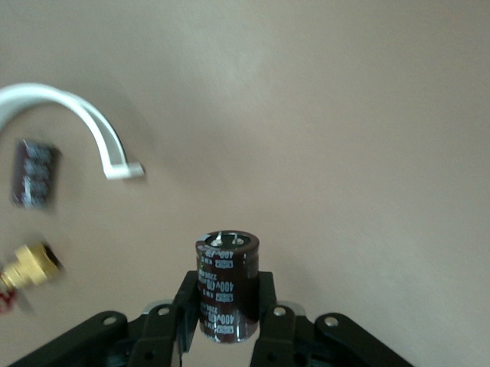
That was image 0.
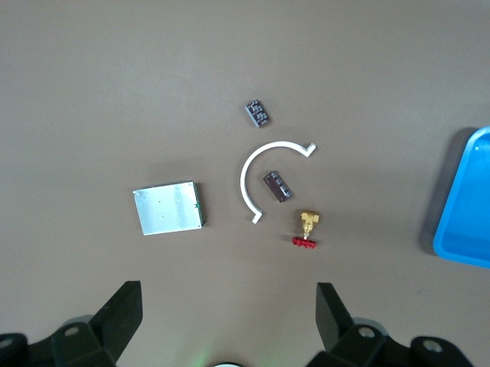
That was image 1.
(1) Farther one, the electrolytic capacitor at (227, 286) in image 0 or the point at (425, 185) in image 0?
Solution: The point at (425, 185) in image 0
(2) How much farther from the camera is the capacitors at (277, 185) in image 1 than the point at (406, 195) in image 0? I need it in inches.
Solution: 12.8 inches
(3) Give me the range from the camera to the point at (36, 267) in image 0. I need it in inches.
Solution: Roughly 11.4 inches
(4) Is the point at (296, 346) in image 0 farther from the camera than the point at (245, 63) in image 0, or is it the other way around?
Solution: The point at (245, 63) in image 0
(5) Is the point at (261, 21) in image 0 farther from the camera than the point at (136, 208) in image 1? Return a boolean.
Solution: False
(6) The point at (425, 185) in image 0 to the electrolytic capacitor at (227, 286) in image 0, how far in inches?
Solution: Roughly 8.6 inches
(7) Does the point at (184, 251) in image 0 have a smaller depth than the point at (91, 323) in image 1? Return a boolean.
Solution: False
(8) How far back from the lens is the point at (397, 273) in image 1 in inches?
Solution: Roughly 24.8 inches
